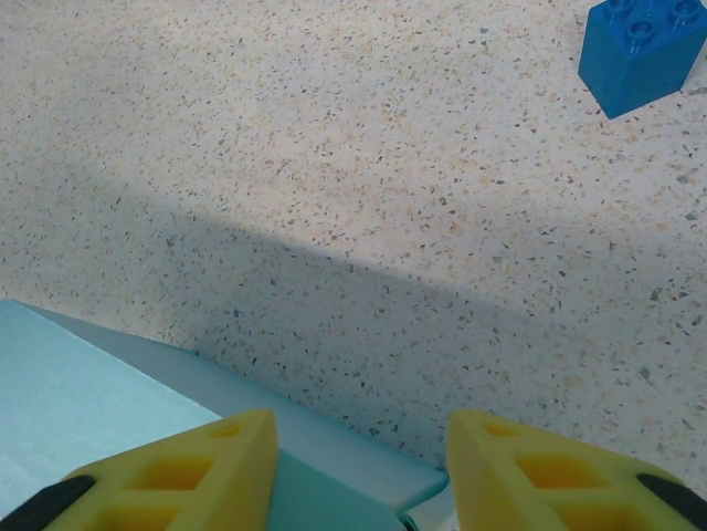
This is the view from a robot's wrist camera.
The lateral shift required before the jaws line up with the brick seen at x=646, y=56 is 11.2 centimeters to the right.
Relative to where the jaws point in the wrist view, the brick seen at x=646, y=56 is 7.3 centimeters up.
